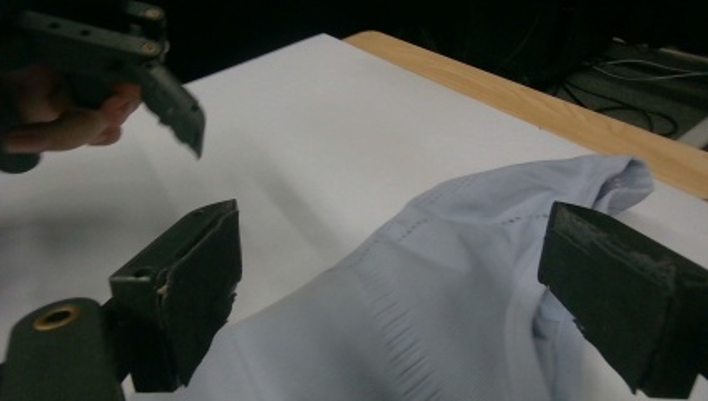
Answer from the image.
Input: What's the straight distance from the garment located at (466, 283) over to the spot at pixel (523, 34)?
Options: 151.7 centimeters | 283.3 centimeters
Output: 151.7 centimeters
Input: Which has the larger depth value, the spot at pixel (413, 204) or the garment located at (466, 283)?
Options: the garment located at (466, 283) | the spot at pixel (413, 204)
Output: the spot at pixel (413, 204)
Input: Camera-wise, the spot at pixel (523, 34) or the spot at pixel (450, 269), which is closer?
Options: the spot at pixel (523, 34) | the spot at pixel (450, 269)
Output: the spot at pixel (450, 269)
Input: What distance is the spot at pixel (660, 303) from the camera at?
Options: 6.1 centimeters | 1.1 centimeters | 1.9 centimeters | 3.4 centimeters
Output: 6.1 centimeters
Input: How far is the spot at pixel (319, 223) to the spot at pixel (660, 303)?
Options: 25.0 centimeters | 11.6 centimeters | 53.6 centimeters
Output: 25.0 centimeters
